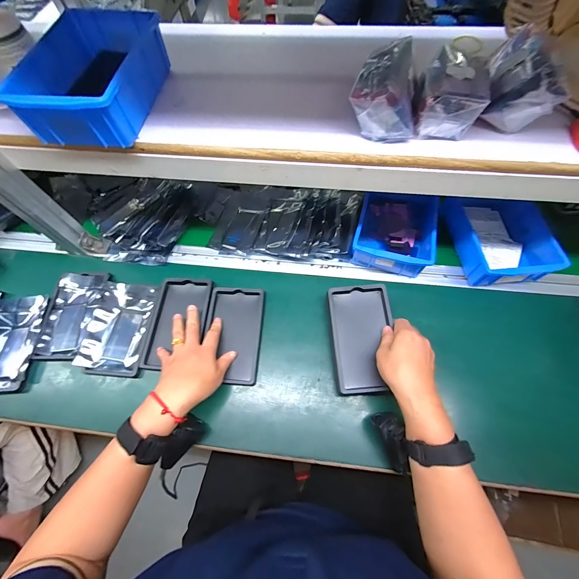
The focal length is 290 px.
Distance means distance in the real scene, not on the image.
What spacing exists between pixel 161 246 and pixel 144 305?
0.117 m

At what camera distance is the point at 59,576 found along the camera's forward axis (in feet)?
0.848

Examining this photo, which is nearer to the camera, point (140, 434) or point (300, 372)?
point (140, 434)

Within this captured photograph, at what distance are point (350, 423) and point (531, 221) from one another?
1.543 feet

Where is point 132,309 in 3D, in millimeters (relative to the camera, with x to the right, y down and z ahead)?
(-278, 35, 507)

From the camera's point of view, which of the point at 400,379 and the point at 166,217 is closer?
the point at 400,379

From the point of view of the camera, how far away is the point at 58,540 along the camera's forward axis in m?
0.300

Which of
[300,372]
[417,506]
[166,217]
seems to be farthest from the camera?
[166,217]

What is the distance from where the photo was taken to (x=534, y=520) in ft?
2.720

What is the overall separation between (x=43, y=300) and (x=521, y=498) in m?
1.342

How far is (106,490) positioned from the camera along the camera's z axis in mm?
327

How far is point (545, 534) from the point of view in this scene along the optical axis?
79.7cm

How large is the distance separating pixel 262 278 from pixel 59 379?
366 mm

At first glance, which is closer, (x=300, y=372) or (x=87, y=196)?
(x=300, y=372)

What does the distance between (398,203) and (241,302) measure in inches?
14.43

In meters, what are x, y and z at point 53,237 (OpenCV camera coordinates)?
(-0.419, -0.093, 0.508)

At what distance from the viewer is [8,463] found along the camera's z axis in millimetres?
824

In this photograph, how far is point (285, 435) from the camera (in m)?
0.417

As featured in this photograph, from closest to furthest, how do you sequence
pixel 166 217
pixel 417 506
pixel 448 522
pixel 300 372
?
pixel 448 522
pixel 417 506
pixel 300 372
pixel 166 217

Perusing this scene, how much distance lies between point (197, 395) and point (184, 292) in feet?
0.665

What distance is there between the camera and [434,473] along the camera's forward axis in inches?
12.59

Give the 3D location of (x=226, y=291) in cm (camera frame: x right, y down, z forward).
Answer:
(-11.2, 0.3, 50.7)

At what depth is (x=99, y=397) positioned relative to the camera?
0.450 m
